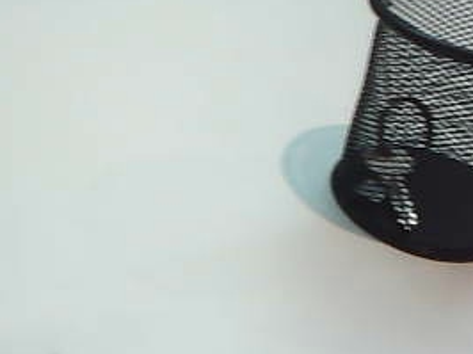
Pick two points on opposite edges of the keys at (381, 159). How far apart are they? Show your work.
True size ≈ 2.3 cm
Opposite edges: (363, 156), (414, 165)
Size in pixels = √((414 − 363)² + (165 − 156)²) = 52 px
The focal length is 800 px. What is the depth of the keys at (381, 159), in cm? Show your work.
Distance = focal length × true size / size in pixels = 800 × 2.3 / 52 = 35.4 cm
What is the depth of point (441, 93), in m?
0.31
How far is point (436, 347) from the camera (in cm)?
30.1
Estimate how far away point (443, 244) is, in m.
0.34
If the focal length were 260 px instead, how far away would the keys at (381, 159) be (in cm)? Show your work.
Distance = focal length × true size / size in pixels = 260 × 2.3 / 52 = 11.5 cm
